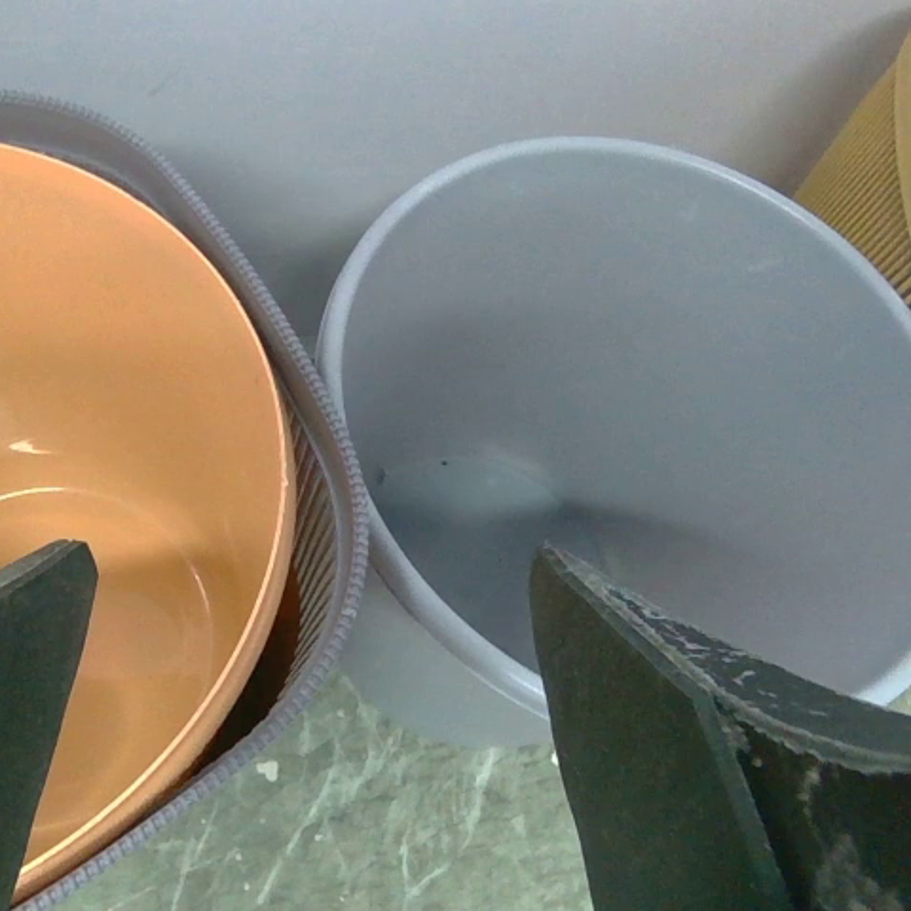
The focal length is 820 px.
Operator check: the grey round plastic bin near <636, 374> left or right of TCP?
right
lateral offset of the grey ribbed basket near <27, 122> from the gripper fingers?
10.3 centimetres left
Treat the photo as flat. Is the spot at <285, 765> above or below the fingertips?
below
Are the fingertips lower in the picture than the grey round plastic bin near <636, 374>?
yes
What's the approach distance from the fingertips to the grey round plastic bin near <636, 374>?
22.9 centimetres
